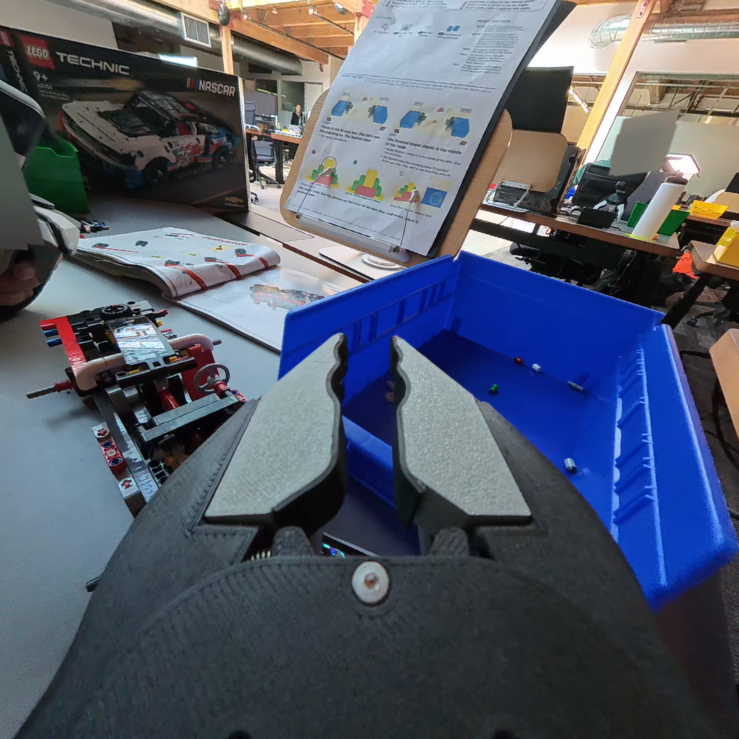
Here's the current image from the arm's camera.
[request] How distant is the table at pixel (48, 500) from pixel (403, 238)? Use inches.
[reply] I get 17.5 in.
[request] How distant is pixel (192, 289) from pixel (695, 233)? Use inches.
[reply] I get 156.2 in.
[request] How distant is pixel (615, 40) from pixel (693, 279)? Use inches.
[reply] I get 174.5 in.
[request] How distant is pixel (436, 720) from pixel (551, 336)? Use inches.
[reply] I get 15.0 in.
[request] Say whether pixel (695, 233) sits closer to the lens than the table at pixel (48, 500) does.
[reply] No
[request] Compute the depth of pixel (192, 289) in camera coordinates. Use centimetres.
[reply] I'd estimate 39.1 cm.
